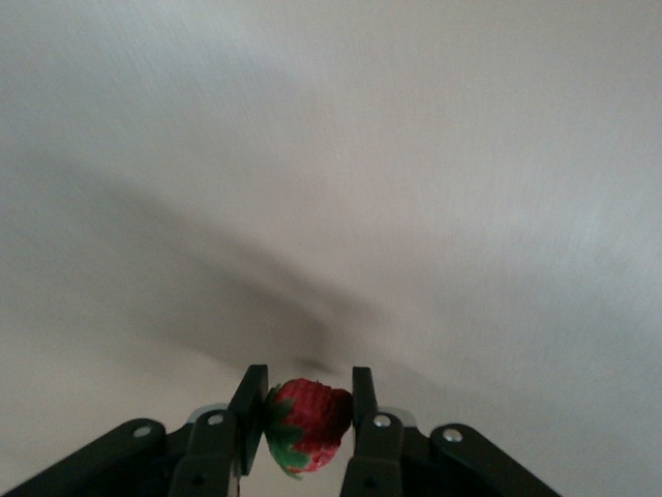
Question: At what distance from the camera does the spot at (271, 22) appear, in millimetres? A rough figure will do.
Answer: 150

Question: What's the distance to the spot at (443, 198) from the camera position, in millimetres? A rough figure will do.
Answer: 160

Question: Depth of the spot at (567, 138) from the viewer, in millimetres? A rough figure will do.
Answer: 152

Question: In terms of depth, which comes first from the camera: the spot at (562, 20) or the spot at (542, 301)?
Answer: spot at (562, 20)

